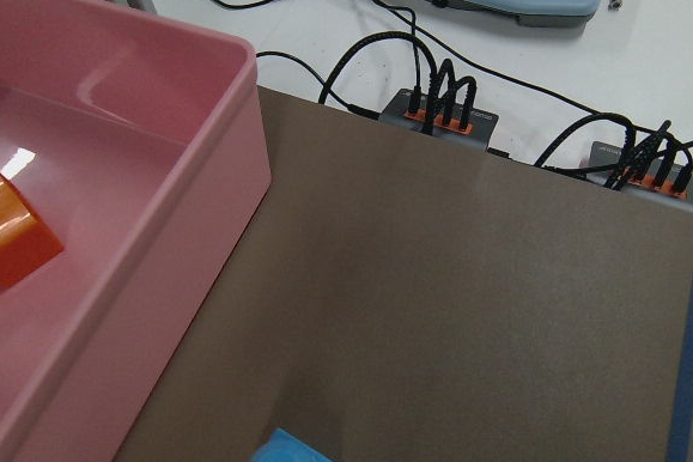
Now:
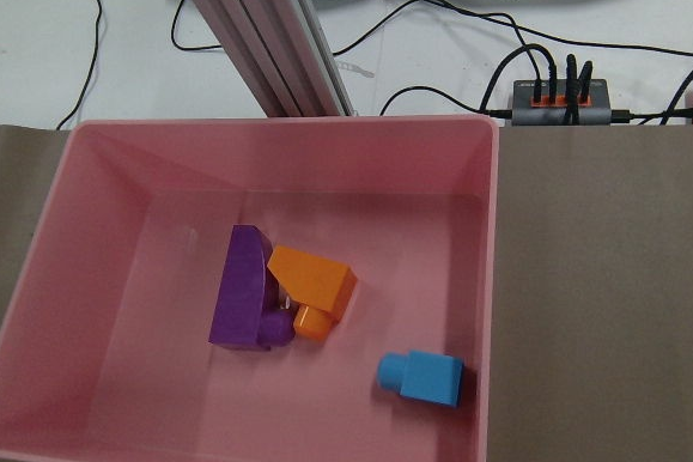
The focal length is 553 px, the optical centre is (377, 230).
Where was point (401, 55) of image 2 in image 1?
[300, 29]
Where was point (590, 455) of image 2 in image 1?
out of view
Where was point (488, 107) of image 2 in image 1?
[362, 105]
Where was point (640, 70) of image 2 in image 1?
[545, 120]
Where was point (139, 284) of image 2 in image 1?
out of view
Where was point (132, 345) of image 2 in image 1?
out of view
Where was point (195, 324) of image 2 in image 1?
out of view
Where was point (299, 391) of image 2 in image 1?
out of view
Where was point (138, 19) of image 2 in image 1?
out of view
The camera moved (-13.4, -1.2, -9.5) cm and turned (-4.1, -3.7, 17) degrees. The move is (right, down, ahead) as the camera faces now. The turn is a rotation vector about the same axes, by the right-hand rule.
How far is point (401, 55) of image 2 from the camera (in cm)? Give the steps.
Match in image 1: (300, 29)
Lens distortion: small
Without the rotation = (300, 29) rotated by (4.1, 3.7, -17) degrees = (272, 13)
Shift in x = 272 - 401 = -129 px
Pixels from centre = 272 - 377 = -105 px
Depth = (focal length * move right - pixels from centre * move ahead) / shift = (553 * (-13.4) - (-105) * (-9.5)) / (-129) = (-7410.2 - 997.5) / (-129) = -8407.7 / (-129) = 65.2 cm
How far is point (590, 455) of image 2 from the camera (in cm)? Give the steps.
Match in image 1: out of view, so can't triangulate
Depth by eye ≈ 36.5 cm
